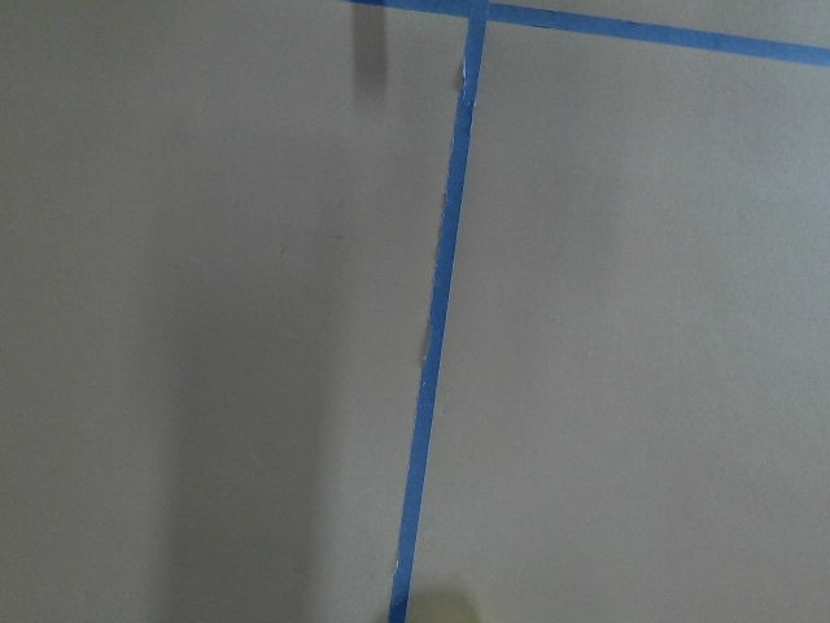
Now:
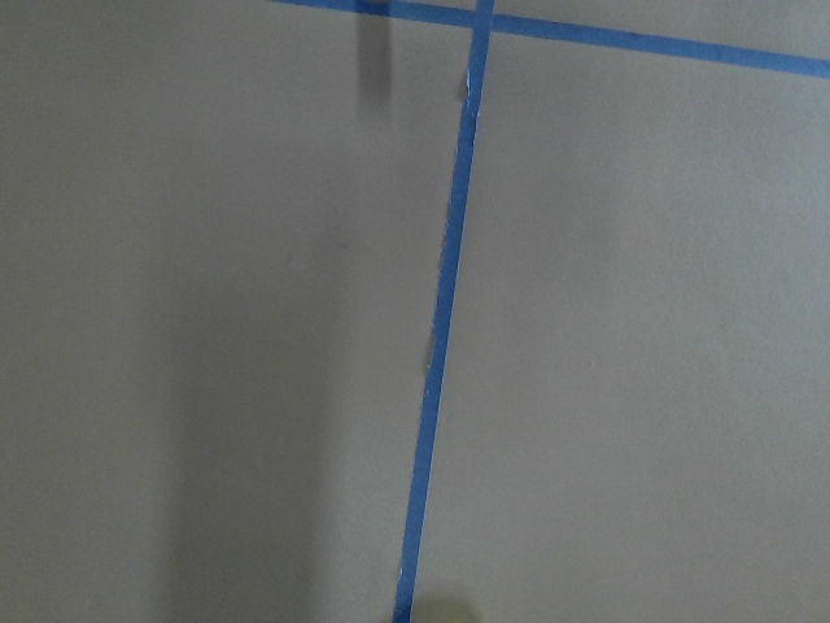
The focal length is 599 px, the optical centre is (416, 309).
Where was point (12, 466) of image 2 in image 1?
out of view
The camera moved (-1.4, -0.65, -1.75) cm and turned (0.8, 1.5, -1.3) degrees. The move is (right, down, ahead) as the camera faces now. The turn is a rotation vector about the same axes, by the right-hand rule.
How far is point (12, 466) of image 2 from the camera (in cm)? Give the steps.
In image 1: out of view, so can't triangulate
Depth ≈ 34.3 cm
